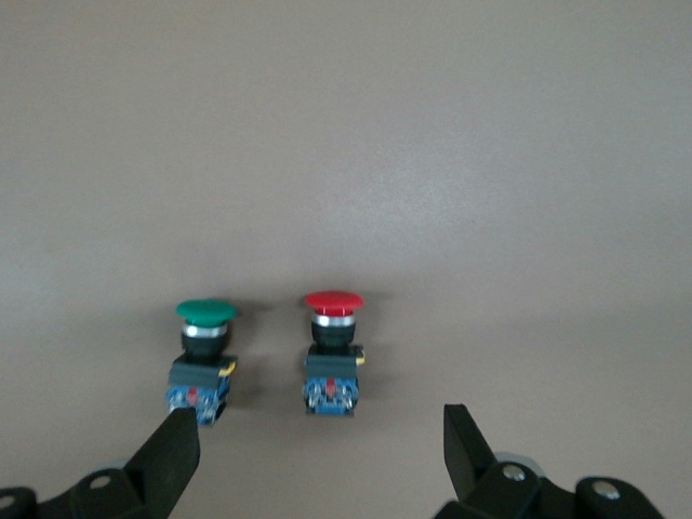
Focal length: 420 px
Question: Are the gripper fingertips closer than 20 cm to the red button @ (332, 303)?
A) Yes
B) No
Answer: A

